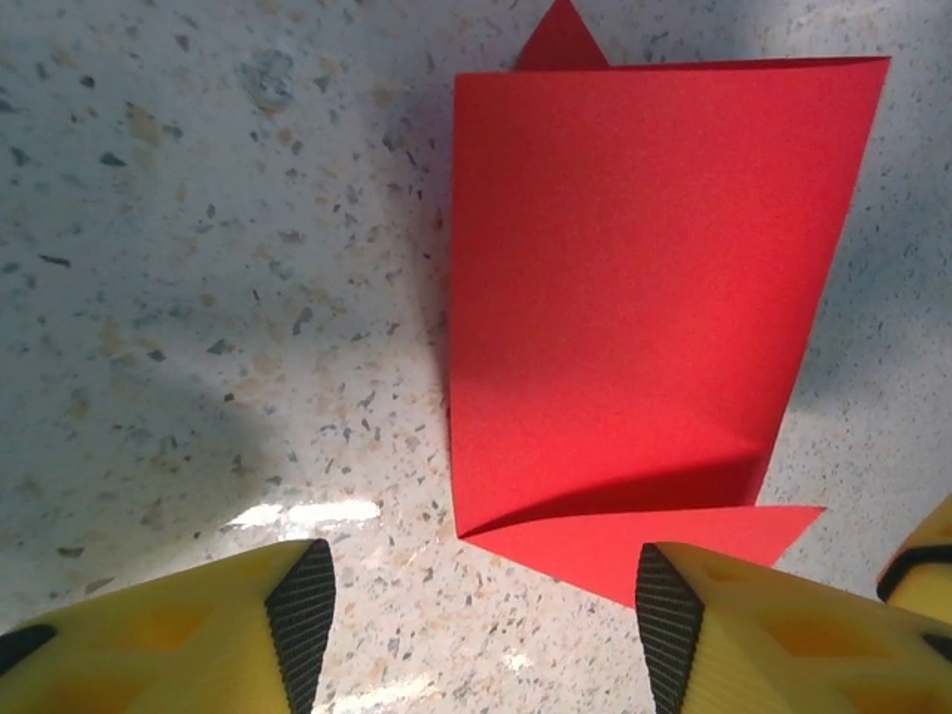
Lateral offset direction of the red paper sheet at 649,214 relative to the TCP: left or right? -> Right.
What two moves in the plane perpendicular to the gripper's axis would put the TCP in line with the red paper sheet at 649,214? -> Right by 0.030 m, up by 0.047 m.
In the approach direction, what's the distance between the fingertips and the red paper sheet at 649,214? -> 0.042 m.
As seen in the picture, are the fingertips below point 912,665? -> No.
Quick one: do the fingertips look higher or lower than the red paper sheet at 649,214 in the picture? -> Lower.
